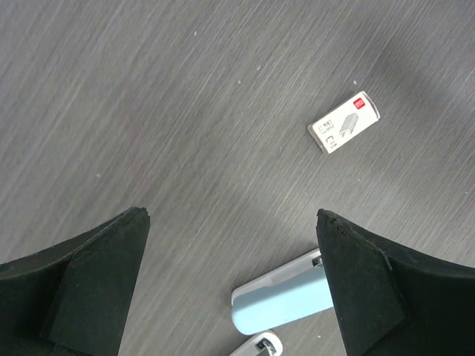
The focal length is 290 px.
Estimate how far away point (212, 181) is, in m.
0.270
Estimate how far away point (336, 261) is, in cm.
12.1
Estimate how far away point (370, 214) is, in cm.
28.1
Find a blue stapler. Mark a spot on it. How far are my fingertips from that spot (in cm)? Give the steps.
Where the fingertips would meet: at (231, 215), depth ≈ 14.9 cm
Blue stapler: at (286, 300), depth ≈ 23.4 cm
Ahead = object depth - fingertip depth = 23.4 - 14.9 = 8.5 cm
Right of the fingertips ≈ 4.2 cm
Down from the fingertips ≈ 7.9 cm
Straight-line distance = √(ahead² + right² + down²) = √(8.5² + 4.2² + 7.9²) = 12.3 cm
